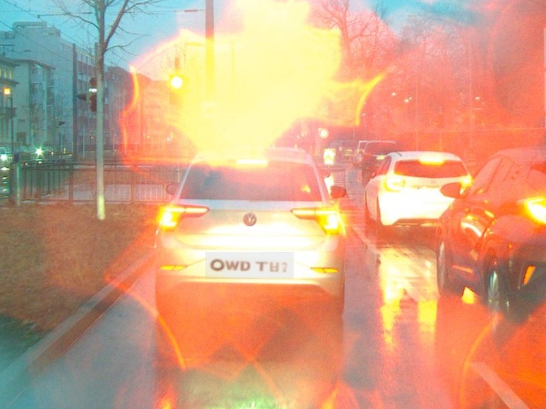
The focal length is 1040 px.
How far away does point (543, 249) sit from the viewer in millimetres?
7467

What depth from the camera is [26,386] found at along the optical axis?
21.1 feet

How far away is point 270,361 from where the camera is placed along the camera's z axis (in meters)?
8.75

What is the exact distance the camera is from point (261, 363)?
28.7ft

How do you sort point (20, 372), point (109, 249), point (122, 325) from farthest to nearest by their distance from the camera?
point (109, 249), point (122, 325), point (20, 372)

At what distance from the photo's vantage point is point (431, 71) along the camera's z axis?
1728 cm

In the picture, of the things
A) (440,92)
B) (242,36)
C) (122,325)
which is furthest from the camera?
(242,36)

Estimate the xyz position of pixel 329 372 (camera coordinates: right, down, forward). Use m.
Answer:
(0.47, 1.34, 8.81)

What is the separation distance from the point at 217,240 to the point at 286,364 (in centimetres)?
115

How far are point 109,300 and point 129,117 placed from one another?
2604 cm

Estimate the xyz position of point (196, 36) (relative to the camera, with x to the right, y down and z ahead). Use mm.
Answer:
(-2616, -5450, 35134)

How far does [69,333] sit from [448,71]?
10992 mm

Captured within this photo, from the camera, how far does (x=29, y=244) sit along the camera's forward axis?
580 inches

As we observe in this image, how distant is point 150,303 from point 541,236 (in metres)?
3.29

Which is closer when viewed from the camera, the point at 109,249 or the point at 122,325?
the point at 122,325

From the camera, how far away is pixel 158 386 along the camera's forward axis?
8.69 meters

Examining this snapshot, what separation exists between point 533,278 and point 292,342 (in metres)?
2.28

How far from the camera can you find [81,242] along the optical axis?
14946 millimetres

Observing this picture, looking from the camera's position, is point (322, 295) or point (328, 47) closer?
point (322, 295)

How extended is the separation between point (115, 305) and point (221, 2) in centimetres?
2713

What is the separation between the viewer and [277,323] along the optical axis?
28.9ft

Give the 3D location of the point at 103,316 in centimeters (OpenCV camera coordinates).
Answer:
(-146, 92, 907)

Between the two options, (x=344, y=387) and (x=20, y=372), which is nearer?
(x=20, y=372)
